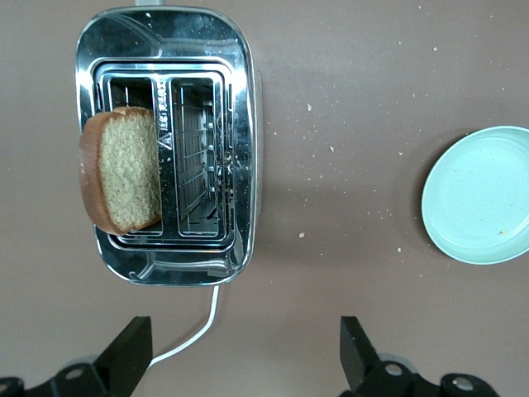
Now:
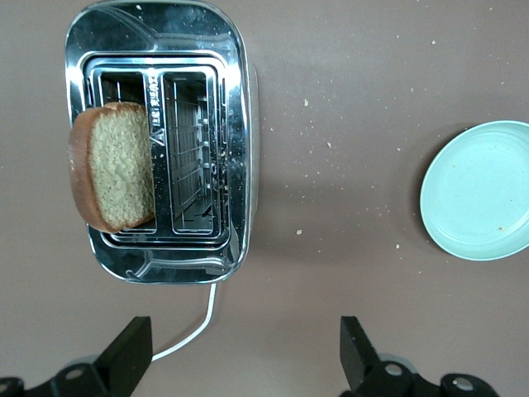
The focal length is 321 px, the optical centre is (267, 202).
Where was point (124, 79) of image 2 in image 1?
[132, 84]
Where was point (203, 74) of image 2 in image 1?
[210, 80]
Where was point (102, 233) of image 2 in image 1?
[110, 235]
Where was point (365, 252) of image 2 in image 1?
[367, 255]
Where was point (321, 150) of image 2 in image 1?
[323, 154]
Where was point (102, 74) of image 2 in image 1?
[112, 79]
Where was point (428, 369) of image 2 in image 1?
[428, 369]
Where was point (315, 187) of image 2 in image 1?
[317, 190]
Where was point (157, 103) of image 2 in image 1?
[165, 108]
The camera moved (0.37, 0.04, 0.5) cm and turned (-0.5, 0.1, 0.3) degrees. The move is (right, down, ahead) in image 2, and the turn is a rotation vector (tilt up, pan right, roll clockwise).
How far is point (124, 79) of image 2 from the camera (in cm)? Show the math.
In image 1: (132, 84)
Lens distortion: small
Corrected for the turn = (132, 84) rotated by (0.5, -0.1, -0.3) degrees = (130, 81)
Parallax in x = 130 - 124 = 6 px, too small to triangulate
Depth ≈ 26.7 cm
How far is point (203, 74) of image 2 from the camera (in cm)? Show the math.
In image 1: (210, 80)
Lens distortion: small
Corrected for the turn = (210, 80) rotated by (0.5, -0.1, -0.3) degrees = (209, 77)
Parallax in x = 209 - 203 = 6 px, too small to triangulate
Depth ≈ 25.7 cm
